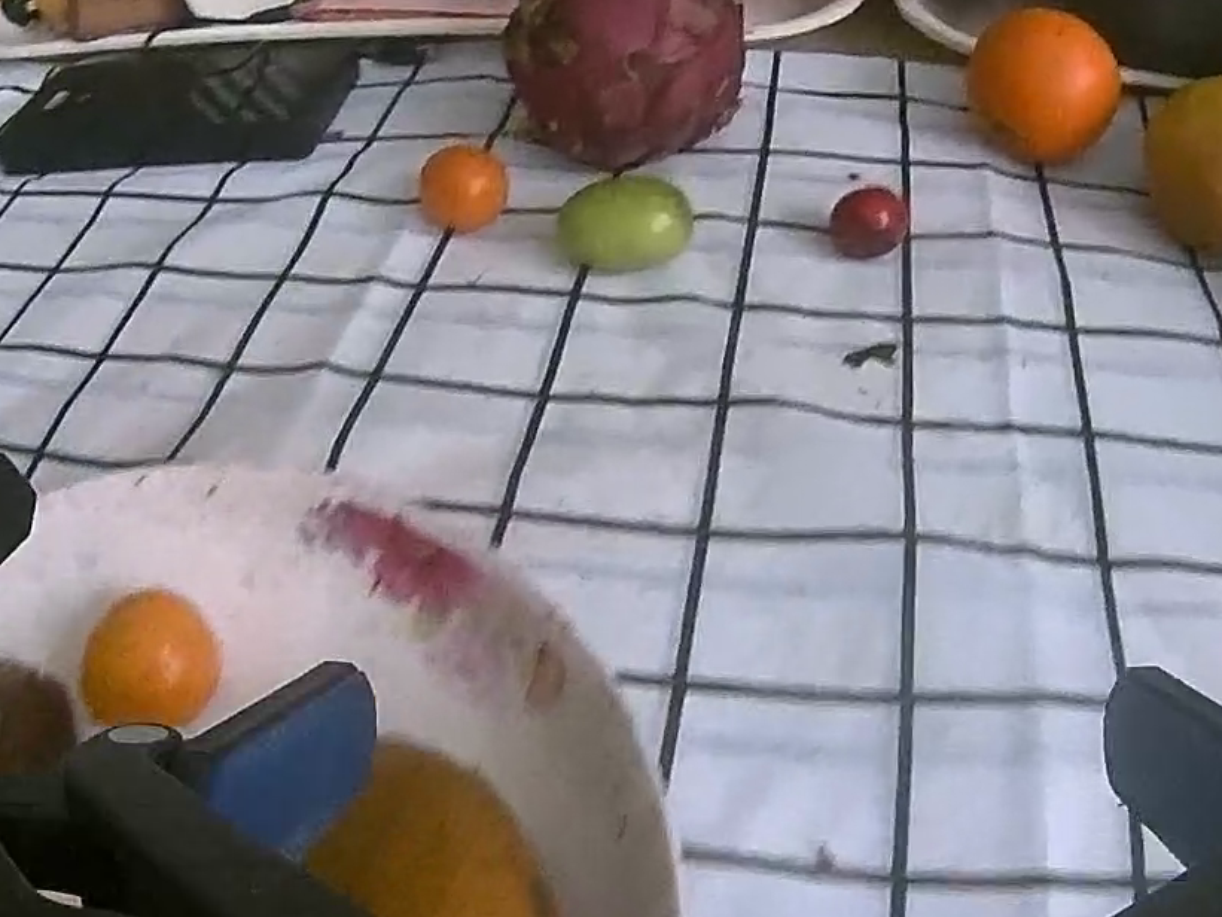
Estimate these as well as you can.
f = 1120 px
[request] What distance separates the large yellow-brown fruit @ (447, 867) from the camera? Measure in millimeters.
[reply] approximately 156 mm
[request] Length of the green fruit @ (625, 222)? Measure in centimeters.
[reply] approximately 4 cm
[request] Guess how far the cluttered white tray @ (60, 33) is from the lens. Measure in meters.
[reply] approximately 0.43 m
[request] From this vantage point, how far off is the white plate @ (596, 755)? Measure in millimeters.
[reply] approximately 185 mm
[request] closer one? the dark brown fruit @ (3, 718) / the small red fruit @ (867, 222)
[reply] the dark brown fruit
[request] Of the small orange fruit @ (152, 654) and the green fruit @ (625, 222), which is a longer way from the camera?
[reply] the green fruit
